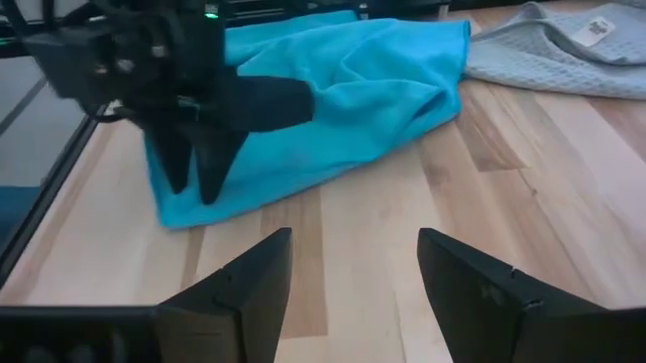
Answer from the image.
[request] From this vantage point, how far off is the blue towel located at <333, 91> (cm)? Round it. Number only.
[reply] 28
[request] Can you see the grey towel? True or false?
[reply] true
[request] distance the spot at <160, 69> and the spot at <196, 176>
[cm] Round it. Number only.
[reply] 10
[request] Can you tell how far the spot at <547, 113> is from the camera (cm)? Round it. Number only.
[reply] 31
